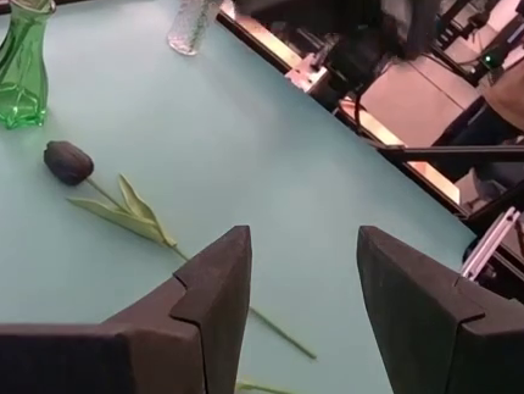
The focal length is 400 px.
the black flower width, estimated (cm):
4
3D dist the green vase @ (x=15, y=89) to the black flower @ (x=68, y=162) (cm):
9
